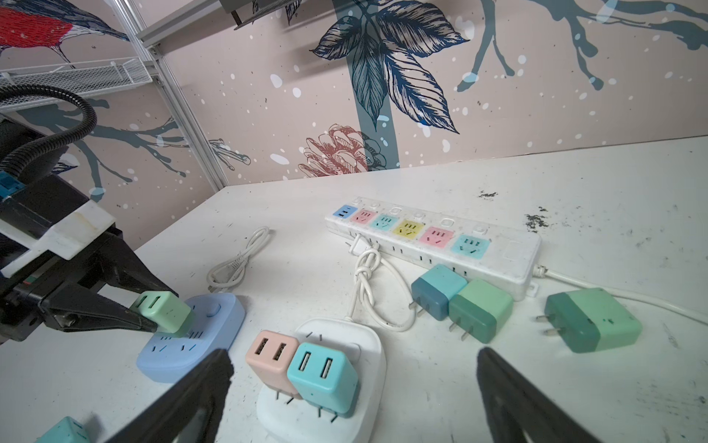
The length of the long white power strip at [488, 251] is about 0.291m.
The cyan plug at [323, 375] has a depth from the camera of 0.166m.
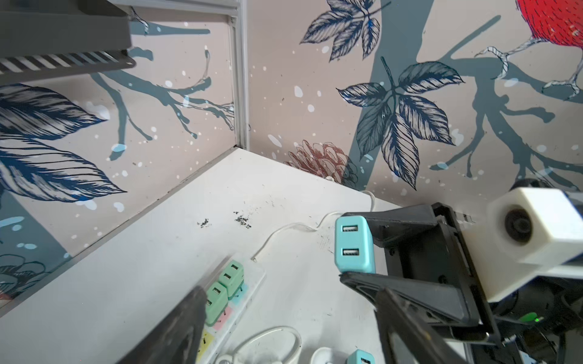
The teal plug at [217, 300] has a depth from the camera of 0.303m.
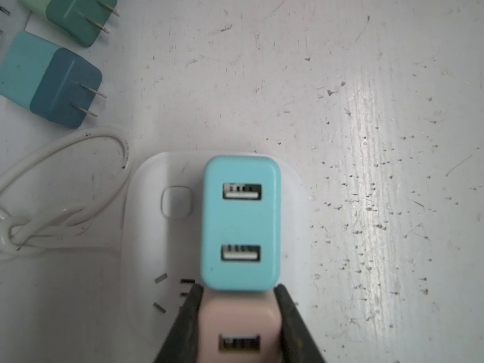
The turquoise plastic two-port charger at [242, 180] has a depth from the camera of 0.076m.
